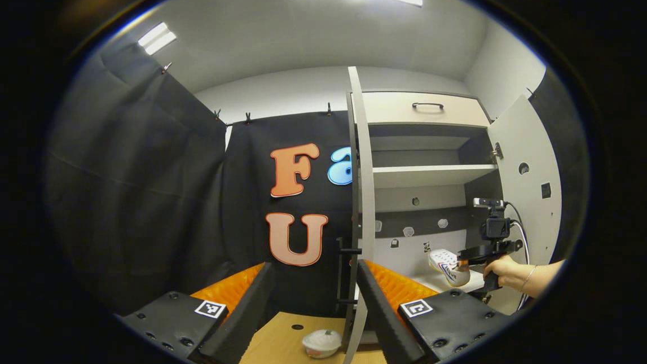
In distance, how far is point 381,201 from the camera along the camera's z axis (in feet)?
1.962

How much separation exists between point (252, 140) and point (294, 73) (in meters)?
1.069

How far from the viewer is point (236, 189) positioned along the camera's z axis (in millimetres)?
1007

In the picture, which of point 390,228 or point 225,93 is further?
point 225,93

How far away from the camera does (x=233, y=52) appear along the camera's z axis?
48.33 inches

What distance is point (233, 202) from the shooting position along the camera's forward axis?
998 mm

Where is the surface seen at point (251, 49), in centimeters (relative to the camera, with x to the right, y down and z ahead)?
(-69.8, -152.7, 123.6)

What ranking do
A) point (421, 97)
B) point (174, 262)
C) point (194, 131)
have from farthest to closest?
point (194, 131)
point (174, 262)
point (421, 97)

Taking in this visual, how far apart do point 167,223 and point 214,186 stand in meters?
0.453

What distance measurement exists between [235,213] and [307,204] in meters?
0.464

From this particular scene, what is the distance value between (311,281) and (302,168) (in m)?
0.681

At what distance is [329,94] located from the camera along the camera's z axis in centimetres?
138.9

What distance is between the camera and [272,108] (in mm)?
1424

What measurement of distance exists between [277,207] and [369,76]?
1.563 metres

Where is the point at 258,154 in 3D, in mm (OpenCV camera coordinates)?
(-399, -189, 1041)

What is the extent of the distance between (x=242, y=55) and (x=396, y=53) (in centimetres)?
158.3

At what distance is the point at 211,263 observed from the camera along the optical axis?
79.8 centimetres

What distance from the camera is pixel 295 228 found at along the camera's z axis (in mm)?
876

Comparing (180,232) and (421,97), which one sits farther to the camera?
(180,232)

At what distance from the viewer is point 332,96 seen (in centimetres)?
137.5

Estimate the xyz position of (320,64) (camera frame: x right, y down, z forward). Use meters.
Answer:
(-0.010, -1.416, 1.531)

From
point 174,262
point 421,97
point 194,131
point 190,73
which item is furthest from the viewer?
point 190,73

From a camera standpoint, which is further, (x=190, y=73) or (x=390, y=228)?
(x=190, y=73)
